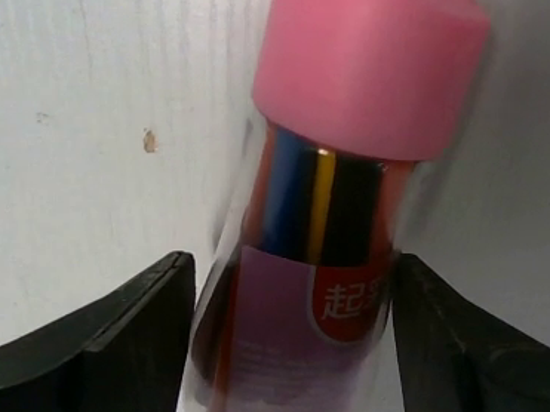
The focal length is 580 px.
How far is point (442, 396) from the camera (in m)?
0.090
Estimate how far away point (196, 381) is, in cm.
14.0
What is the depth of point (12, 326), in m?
0.190
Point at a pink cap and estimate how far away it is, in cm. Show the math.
Location: (375, 31)
Edge pixels: (272, 3), (479, 55)
Size in pixels = √((479 − 272)² + (55 − 3)²) = 213 px
True size ≈ 4.1 cm
Depth = focal length × true size ÷ size in pixels = 580 × 4.1 ÷ 213 = 11.2 cm
